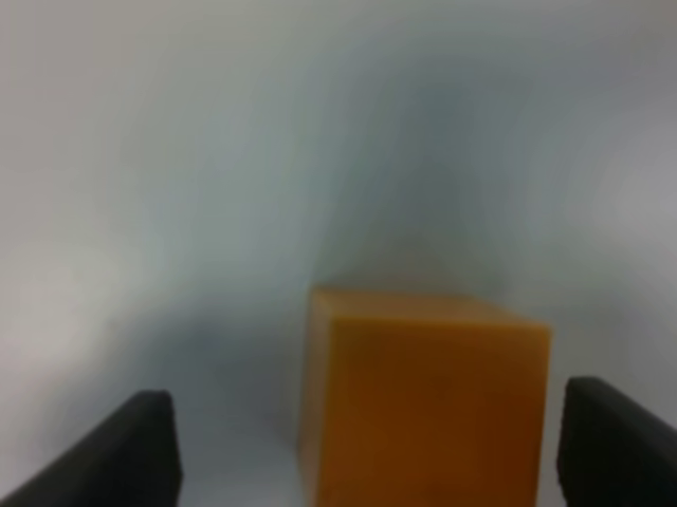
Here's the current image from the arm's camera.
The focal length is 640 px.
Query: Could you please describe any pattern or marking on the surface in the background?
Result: Plain, with blurry shadows and reflections
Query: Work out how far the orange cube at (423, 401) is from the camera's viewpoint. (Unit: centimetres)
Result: 11.4 cm, roughly.
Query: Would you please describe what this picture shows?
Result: A blurry close-up shows an orange block on a plain greyish surface, with a dark gripper finger on either side of it.
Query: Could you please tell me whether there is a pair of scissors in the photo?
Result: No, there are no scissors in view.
